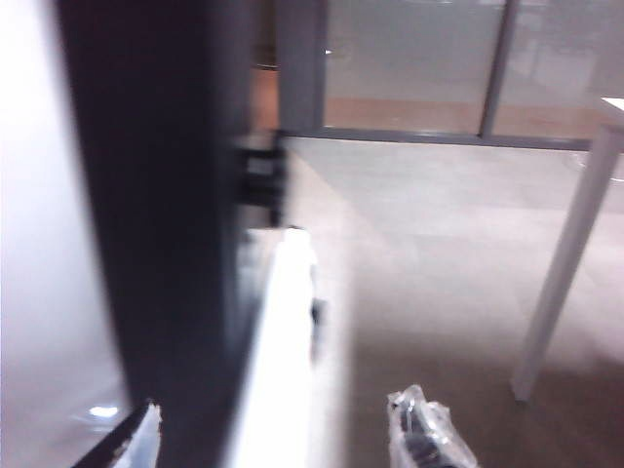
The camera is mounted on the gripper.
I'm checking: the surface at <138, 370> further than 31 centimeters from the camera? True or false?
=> false
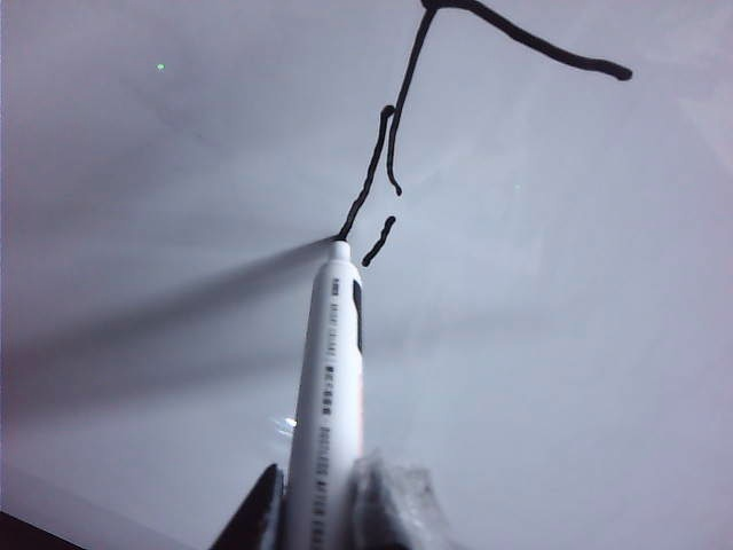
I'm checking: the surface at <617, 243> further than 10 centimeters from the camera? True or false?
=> true
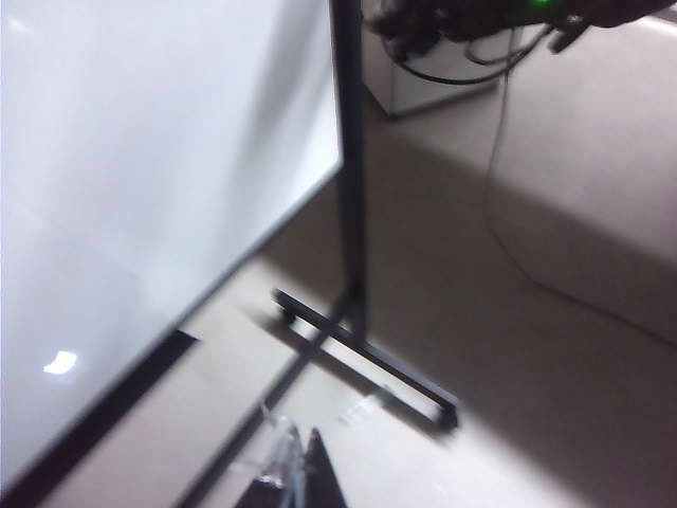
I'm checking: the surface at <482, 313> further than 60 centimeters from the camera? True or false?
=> true
